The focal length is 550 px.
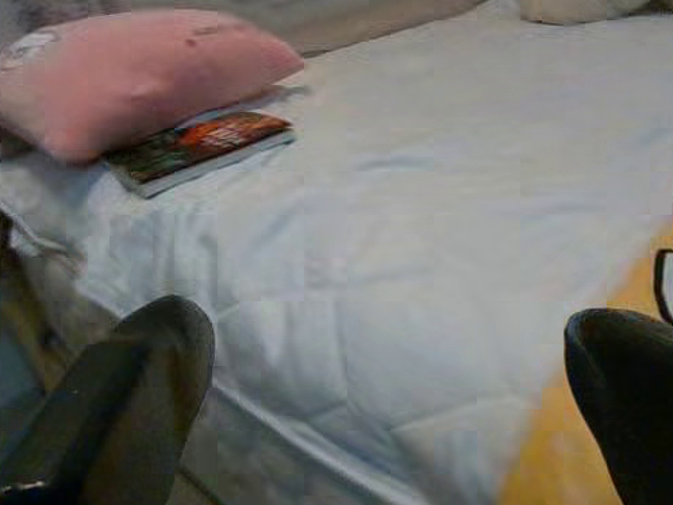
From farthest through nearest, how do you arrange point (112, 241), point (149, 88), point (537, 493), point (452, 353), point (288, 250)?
point (149, 88), point (112, 241), point (288, 250), point (452, 353), point (537, 493)

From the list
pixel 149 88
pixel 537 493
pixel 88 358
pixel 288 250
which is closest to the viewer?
pixel 88 358

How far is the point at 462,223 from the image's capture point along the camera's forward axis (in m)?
0.424

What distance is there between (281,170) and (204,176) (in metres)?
0.096

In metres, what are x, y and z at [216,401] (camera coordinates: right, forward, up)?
(-0.084, 0.384, -0.105)

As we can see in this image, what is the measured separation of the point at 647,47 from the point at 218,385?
31.74 inches

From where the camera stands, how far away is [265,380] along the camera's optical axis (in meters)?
0.354

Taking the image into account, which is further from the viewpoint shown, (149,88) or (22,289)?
(22,289)

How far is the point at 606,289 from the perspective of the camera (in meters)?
0.328

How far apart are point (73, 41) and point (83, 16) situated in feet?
0.624

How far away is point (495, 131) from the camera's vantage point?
0.588 m

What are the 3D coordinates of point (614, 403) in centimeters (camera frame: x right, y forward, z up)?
(4.4, 8.6, -2.4)

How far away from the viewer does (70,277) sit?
2.152 ft

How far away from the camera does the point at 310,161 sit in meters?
0.578

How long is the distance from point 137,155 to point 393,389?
0.484 metres

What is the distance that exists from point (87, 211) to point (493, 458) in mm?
542

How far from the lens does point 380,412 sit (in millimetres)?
304

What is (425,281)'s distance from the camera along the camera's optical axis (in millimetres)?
368

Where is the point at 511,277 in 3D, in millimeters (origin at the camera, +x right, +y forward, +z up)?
(113, 355, -17)

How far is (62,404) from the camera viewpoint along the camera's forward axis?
0.065 metres

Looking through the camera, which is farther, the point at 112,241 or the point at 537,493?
the point at 112,241

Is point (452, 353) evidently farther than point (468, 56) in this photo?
No

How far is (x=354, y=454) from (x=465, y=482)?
6.6 cm
